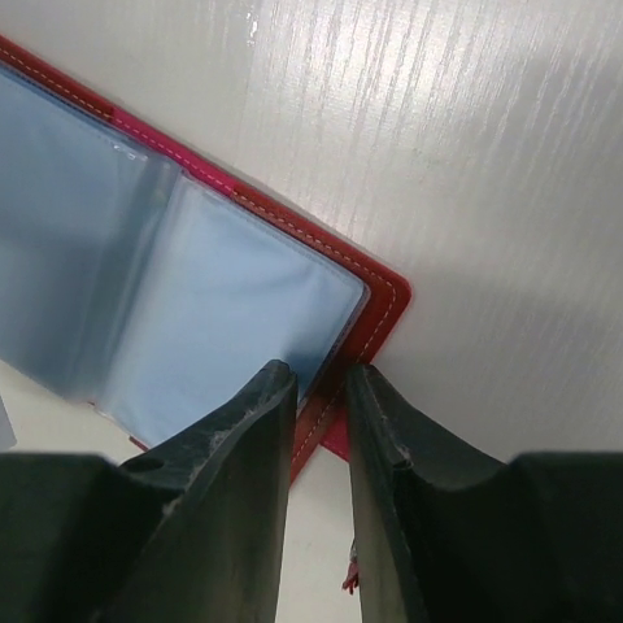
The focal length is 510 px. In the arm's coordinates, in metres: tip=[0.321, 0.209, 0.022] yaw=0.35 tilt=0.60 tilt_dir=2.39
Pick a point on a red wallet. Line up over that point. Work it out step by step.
Red wallet: pixel (386, 299)
Spot straight below the gripper: (327, 368)
Gap right in the image ≈ 0.016 m
Gap up in the image ≈ 0.021 m
Image right, in the arm's axes = (cos(yaw), sin(yaw)) = (cos(0.35), sin(0.35)) = (0.939, 0.343)
Image up, in the arm's axes = (-sin(yaw), cos(yaw)) = (-0.343, 0.939)
Move = gap right * image right + gap up * image up = 0.016 * (0.939, 0.343) + 0.021 * (-0.343, 0.939) = (0.008, 0.025) m
Target = tip + move = (0.321, 0.209) + (0.008, 0.025) = (0.329, 0.234) m
Distance to move = sqrt(0.008^2 + 0.025^2) = 0.026 m
Already lined up (within 0.02 m)? 0.026 >= 0.02, so no
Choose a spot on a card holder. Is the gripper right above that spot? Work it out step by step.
Card holder: pixel (131, 275)
Spot straight below the gripper: (327, 368)
Gap right in the image ≈ -0.066 m
Gap up in the image ≈ 0.023 m
Image right, in the arm's axes = (cos(yaw), sin(yaw)) = (cos(0.35), sin(0.35)) = (0.939, 0.343)
Image up, in the arm's axes = (-sin(yaw), cos(yaw)) = (-0.343, 0.939)
Move = gap right * image right + gap up * image up = -0.066 * (0.939, 0.343) + 0.023 * (-0.343, 0.939) = (-0.070, -0.001) m
Target = tip + move = (0.321, 0.209) + (-0.070, -0.001) = (0.251, 0.208) m
Distance to move = sqrt((-0.070)^2 + (-0.001)^2) = 0.070 m
Lined up (within 0.02 m)? 0.070 >= 0.02, so no
